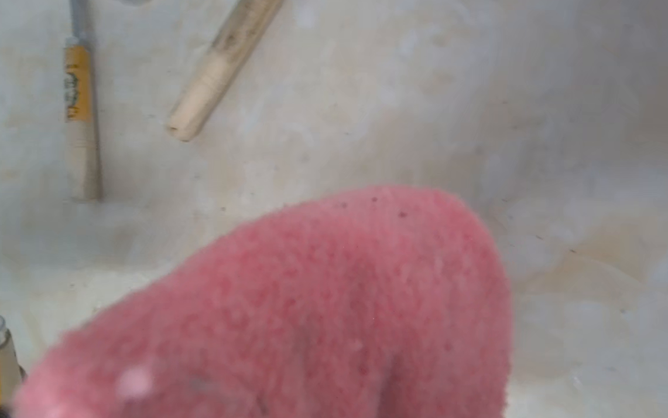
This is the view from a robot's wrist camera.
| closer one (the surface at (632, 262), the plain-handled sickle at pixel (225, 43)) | the surface at (632, 262) |
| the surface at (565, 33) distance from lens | 0.200 metres |
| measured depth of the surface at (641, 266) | 0.188 metres |
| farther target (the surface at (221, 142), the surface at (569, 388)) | the surface at (221, 142) |
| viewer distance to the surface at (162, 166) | 0.305 metres |
